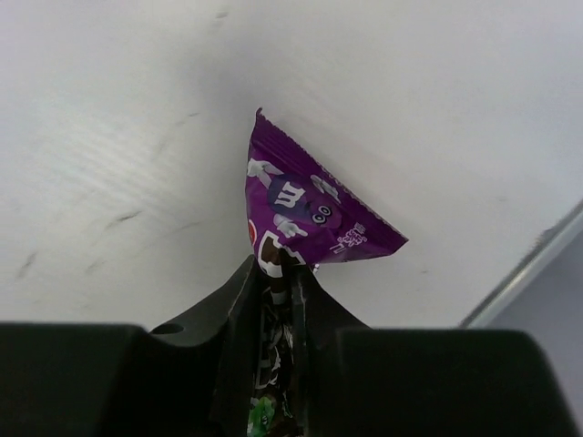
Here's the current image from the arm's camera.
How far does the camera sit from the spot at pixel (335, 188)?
122 mm
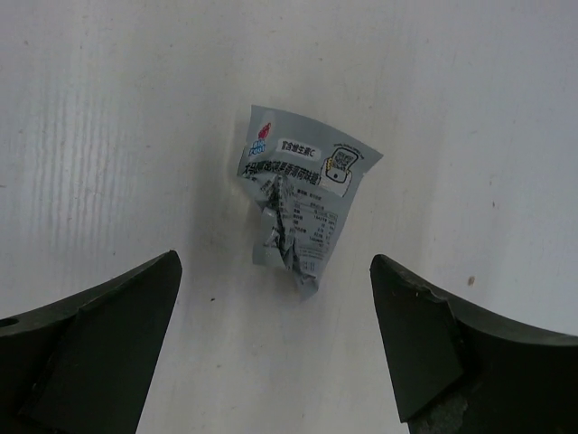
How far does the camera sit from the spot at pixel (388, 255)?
230 mm
